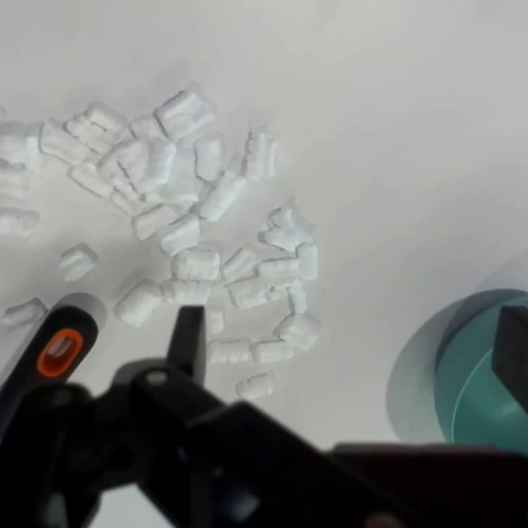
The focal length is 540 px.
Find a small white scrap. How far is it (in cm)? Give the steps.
Pixel: (134, 309)
Edge pixels: (123, 320), (158, 285)
Apparent size = sqrt((158 - 123)^2 + (320 - 285)^2) = 49 px
Physical size: about 3.6 cm
Distance from the camera = focal length * physical size / apparent size = 540 * 3.6 / 49 = 39.7 cm
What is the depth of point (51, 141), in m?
0.335
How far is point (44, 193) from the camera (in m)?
0.347
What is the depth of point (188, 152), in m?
0.363
